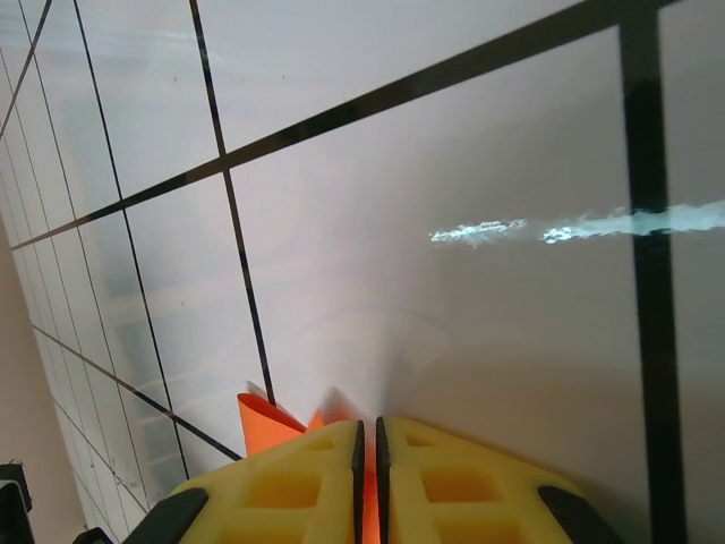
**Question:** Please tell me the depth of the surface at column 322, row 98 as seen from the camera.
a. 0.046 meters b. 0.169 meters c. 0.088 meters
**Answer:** c

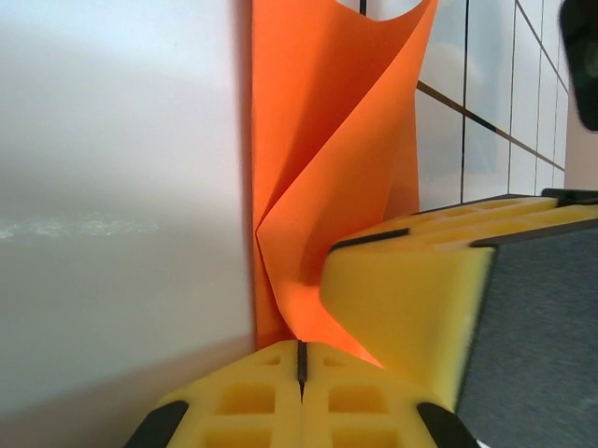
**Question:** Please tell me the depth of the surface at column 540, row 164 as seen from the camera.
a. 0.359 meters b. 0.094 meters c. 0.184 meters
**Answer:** a

